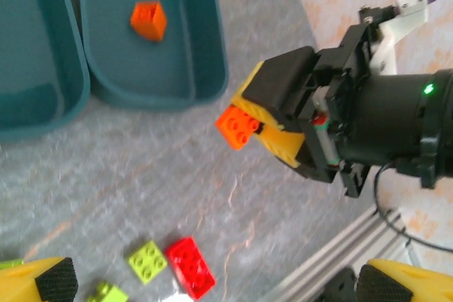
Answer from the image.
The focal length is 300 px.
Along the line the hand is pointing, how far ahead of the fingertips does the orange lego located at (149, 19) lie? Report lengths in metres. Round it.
Approximately 0.33 metres

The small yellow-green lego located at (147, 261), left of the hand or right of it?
Left

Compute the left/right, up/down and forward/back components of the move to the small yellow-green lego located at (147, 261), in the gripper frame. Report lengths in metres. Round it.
0.07 metres to the left, then 0.16 metres down, then 0.16 metres forward

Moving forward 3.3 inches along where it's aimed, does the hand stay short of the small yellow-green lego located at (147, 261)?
Yes

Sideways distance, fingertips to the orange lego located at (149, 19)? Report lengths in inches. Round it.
3 inches to the left

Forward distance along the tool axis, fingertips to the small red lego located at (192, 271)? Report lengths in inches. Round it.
Approximately 7 inches

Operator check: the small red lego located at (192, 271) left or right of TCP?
Left

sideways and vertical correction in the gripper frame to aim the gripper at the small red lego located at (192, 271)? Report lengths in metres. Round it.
0.03 metres to the left, then 0.18 metres down

